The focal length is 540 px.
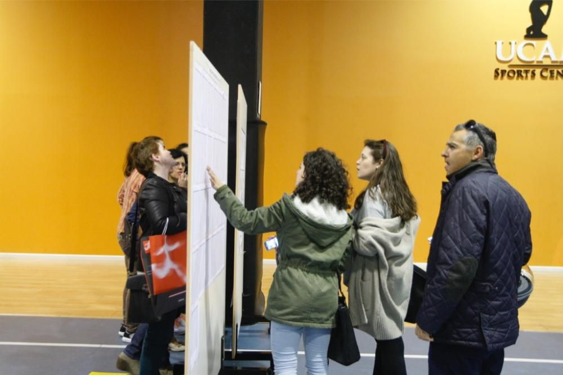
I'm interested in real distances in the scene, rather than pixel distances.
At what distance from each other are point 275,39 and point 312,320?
221 inches

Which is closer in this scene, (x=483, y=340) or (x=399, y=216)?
(x=483, y=340)

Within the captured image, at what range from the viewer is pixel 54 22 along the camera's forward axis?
7.43 meters

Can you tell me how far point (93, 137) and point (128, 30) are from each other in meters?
1.54

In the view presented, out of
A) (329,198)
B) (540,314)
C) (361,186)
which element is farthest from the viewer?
(361,186)

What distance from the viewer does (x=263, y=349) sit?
158 inches

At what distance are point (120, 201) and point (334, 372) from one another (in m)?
2.16

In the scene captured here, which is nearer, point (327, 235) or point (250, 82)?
point (327, 235)

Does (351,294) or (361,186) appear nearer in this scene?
(351,294)

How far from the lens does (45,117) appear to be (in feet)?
24.6

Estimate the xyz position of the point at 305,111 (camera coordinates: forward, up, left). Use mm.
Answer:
(7418, 1042, -327)

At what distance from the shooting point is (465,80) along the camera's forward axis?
23.8 feet

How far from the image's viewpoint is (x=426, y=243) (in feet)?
24.4

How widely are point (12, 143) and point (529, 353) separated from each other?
6.81 m

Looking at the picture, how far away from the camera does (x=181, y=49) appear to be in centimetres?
746

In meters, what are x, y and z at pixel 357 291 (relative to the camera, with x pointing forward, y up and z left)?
(2.71, -0.52, -0.38)

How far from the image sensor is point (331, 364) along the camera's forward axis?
12.7ft

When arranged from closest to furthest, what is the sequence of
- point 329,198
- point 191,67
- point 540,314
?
point 191,67, point 329,198, point 540,314

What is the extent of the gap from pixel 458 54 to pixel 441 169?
1540 mm

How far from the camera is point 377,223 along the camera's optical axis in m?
2.61

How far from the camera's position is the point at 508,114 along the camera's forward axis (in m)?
7.24

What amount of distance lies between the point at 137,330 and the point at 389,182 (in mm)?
1961

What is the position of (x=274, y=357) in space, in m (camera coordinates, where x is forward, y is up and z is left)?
(2.48, -0.77, 0.03)
